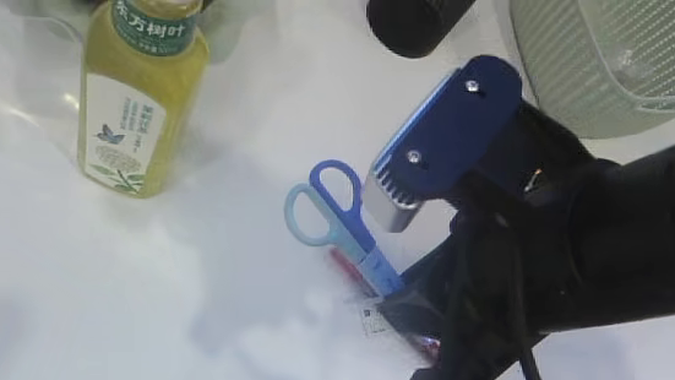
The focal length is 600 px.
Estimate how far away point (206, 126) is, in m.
0.47
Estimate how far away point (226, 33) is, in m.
0.46
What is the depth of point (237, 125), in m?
0.48
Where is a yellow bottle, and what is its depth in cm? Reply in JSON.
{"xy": [147, 52], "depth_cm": 30.5}
